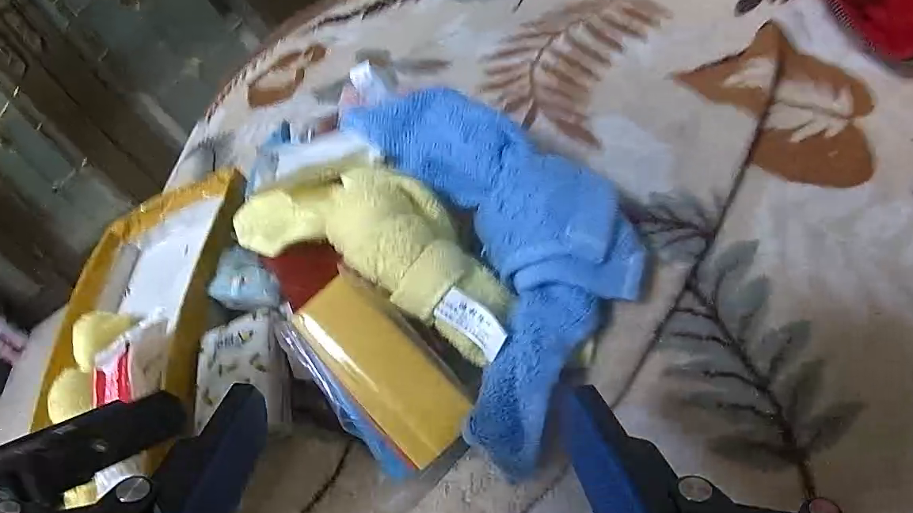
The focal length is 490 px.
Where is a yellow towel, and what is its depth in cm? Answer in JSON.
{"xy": [382, 220], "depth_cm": 20.1}
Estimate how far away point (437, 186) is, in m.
0.224
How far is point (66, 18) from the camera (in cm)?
95.7
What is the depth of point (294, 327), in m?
0.195
